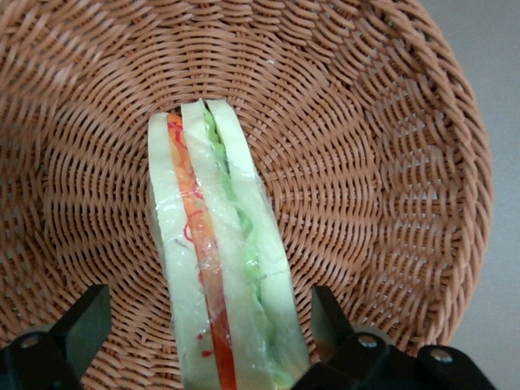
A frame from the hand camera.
I need to know whether the basket near (378, 143) is less than 6 cm from the hand's fingertips. -> no
Operator question: how far should I jog the arm left/right and up/down to center on the sandwich near (220, 266)? Use cm. -> right: 0.5 cm, up: 2.5 cm
